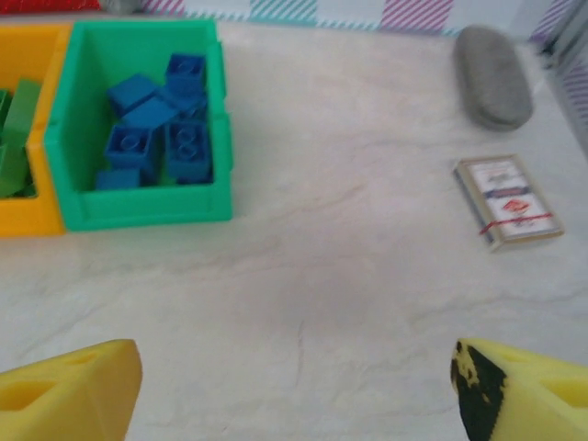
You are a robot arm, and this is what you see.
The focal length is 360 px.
Input: For the orange container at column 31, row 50, what's the left/right correction for the gripper?
A. 23 cm to the right
B. 23 cm to the left
Output: B.
Input: In the picture from the camera on the wrist, what's the up/down difference between the orange container and the gripper's direction line?
A. 7 cm down
B. 7 cm up
Output: B.
Input: remaining fingertip advance to the orange container?
A. 15 cm
B. 28 cm
Output: B.
